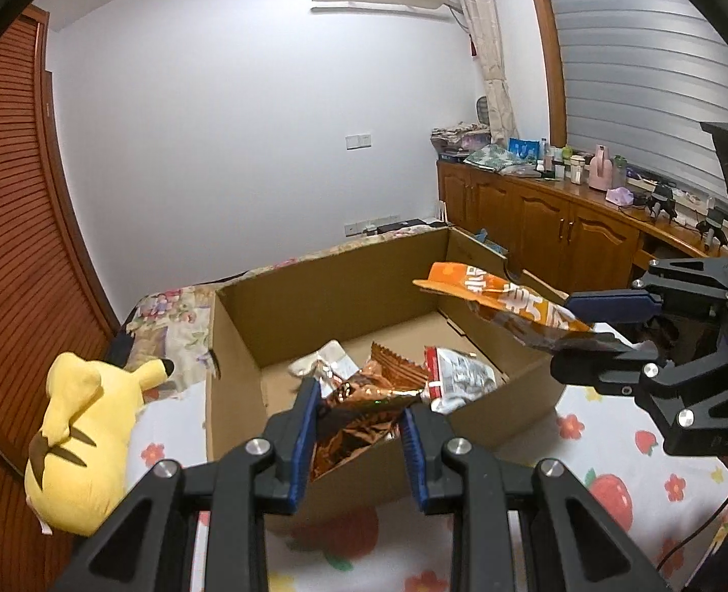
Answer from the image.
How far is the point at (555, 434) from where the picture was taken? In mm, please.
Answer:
~256 millimeters.
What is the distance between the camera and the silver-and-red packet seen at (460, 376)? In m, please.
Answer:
~0.303 meters.
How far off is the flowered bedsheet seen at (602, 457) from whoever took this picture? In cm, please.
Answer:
~21.5 centimeters.
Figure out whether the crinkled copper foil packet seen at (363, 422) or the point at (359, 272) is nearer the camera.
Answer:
The crinkled copper foil packet seen at (363, 422).
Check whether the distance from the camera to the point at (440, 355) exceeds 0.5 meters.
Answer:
No.
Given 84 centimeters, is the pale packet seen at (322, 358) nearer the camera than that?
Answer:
Yes.
